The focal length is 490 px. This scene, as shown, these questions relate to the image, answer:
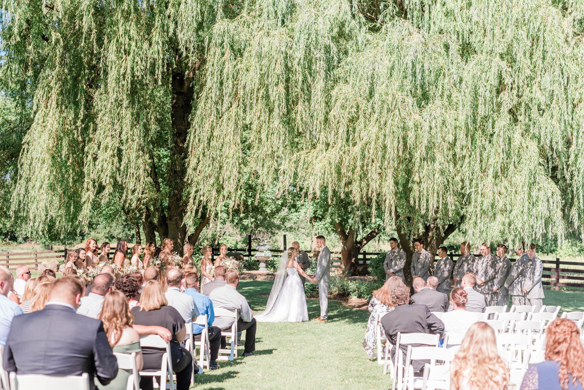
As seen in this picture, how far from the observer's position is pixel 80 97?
9781 mm

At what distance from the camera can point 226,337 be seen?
9242mm

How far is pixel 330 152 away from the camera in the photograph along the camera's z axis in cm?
844

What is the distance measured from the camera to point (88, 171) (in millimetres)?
9625

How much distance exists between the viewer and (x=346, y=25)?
902cm

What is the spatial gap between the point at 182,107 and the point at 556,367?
1031 cm

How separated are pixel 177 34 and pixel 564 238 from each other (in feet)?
26.7

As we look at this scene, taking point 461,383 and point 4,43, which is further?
point 4,43

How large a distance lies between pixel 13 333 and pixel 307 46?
22.8 feet

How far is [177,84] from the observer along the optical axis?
11.9 meters

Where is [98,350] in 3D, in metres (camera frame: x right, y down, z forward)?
(-1.33, 1.06, 3.37)

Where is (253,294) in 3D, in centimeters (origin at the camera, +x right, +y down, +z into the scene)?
(-139, 356, 1762)

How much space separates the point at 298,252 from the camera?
12.5 metres

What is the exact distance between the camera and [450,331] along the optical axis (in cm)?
621

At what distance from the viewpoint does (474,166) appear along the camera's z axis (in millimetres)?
8195

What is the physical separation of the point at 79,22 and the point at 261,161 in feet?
14.9

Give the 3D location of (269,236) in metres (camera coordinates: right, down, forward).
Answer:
(-1.74, 3.25, 38.75)

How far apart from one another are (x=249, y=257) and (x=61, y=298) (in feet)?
84.4

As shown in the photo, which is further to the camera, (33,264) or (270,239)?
(270,239)

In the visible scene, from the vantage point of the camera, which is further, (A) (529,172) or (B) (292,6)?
(B) (292,6)

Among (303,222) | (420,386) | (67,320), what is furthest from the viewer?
(303,222)

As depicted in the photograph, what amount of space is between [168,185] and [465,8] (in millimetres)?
7347

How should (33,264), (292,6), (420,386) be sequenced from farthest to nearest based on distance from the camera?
(33,264)
(292,6)
(420,386)
